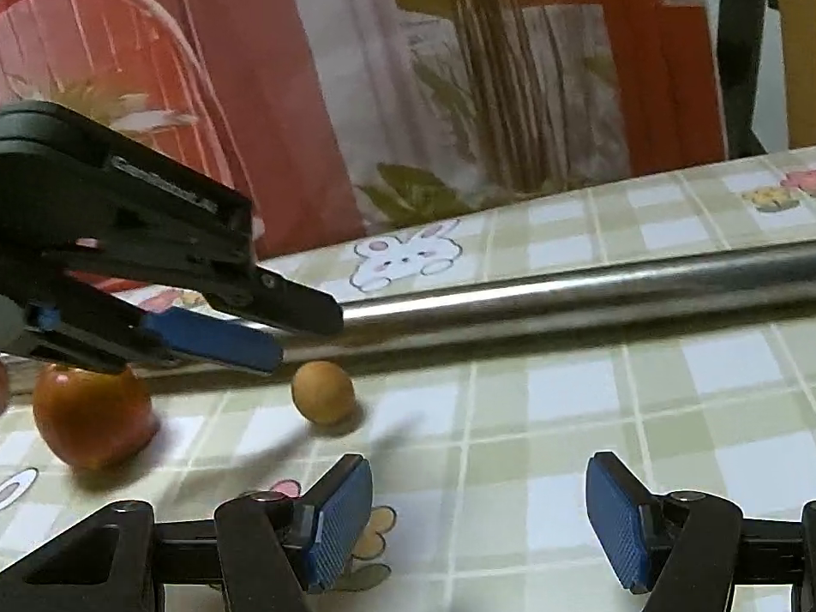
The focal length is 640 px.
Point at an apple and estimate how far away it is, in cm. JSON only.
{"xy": [93, 417], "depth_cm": 25.2}
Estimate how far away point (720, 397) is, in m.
0.224
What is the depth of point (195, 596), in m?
0.186
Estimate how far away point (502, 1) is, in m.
0.537
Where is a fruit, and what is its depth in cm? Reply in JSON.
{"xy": [322, 393], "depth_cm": 25.7}
